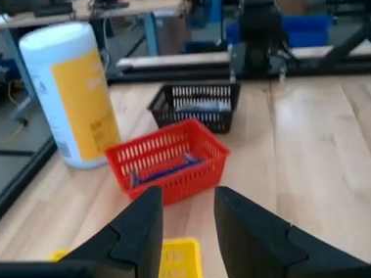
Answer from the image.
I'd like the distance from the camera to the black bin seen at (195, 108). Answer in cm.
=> Around 57 cm.
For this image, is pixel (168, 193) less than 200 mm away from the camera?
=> No.
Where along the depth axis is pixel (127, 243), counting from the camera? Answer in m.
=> Pixel (127, 243) sits about 0.07 m away.
